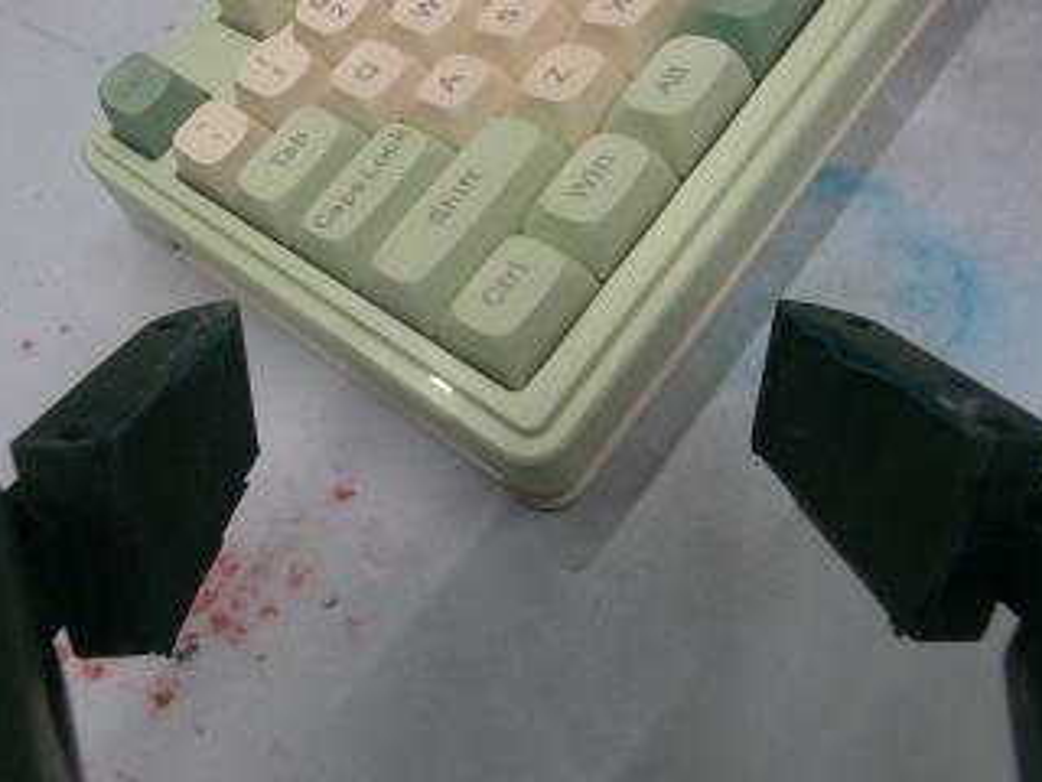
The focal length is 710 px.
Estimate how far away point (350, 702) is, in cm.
12.1
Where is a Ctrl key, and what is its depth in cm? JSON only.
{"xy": [519, 294], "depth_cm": 11.1}
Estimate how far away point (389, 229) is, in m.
0.128
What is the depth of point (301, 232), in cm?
13.1
